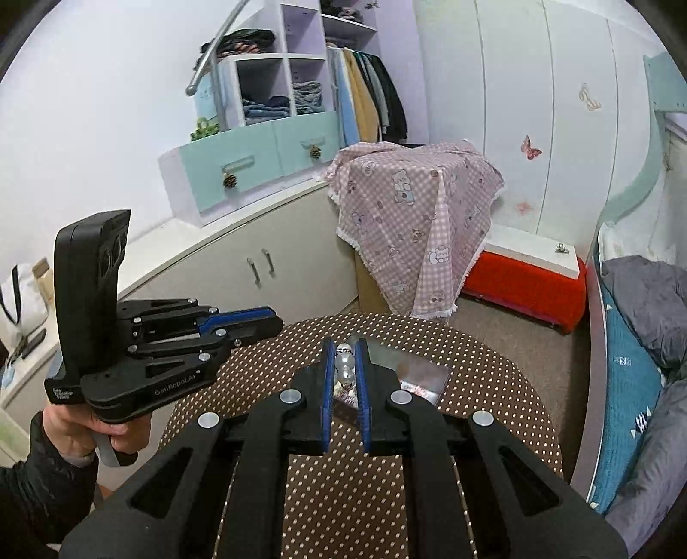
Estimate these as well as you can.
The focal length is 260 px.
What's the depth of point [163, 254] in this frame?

26.6 inches

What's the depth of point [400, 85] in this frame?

46.9 inches

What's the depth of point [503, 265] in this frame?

45.5 inches

